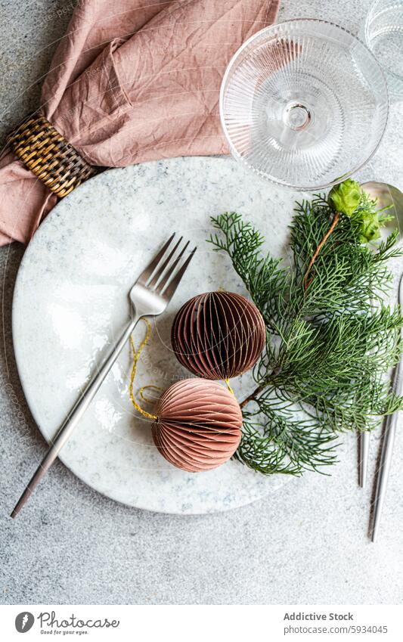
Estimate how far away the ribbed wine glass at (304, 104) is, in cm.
37.7
